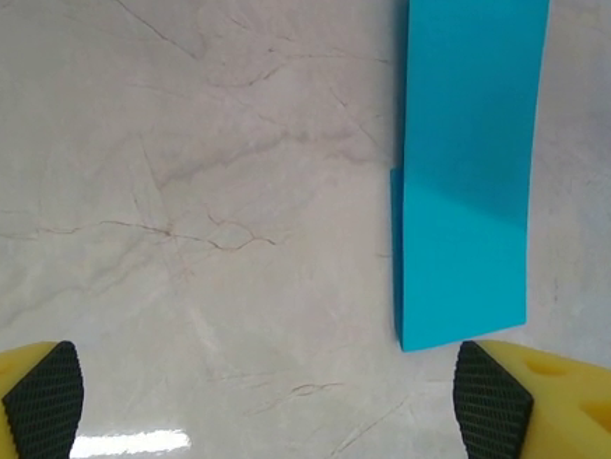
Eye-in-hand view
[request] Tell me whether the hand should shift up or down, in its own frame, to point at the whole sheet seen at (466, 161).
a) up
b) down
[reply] b)
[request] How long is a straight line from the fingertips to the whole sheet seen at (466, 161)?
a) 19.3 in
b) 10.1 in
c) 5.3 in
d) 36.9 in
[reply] b)
